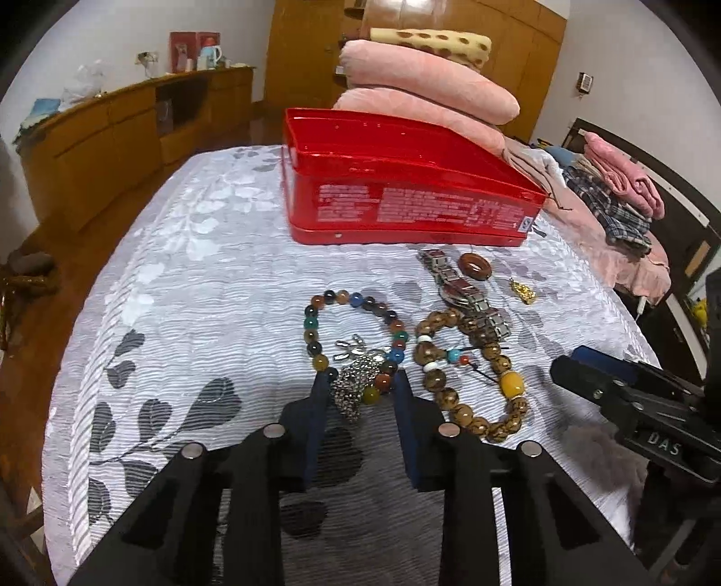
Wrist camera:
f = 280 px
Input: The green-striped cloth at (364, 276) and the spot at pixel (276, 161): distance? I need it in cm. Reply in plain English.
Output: I don't see the green-striped cloth anywhere in the frame.
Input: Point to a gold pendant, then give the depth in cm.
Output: (523, 291), 20.5 centimetres
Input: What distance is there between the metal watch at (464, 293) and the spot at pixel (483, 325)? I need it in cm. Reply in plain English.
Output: 2.6 centimetres
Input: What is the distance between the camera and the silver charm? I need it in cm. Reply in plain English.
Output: Maybe 12.8 centimetres.
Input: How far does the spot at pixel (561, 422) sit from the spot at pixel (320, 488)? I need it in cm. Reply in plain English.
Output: Roughly 14.8 centimetres in a straight line.
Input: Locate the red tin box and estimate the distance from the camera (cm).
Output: (406, 194), 18.4 centimetres
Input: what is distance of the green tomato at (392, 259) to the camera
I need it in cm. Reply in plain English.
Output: I can't answer that: there isn't a green tomato in the photo.
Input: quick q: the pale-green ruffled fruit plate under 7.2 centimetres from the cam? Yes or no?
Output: I can't tell, because I don't see any pale-green ruffled fruit plate.
